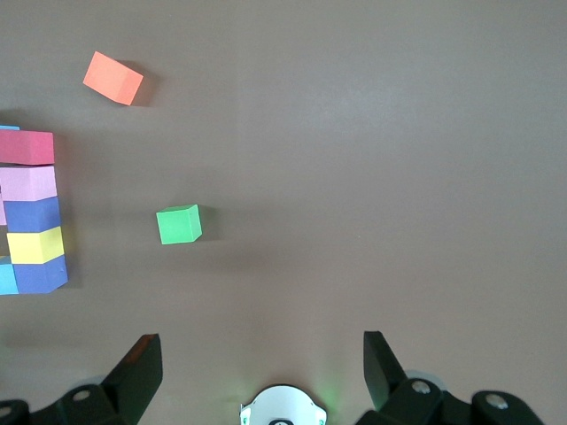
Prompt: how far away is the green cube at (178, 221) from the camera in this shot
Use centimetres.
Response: 62.0

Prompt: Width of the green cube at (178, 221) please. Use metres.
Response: 0.073

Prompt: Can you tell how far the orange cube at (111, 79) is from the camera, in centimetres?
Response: 57.6

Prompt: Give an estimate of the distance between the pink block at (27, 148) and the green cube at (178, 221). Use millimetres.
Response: 294

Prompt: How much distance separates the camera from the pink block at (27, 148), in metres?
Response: 0.599

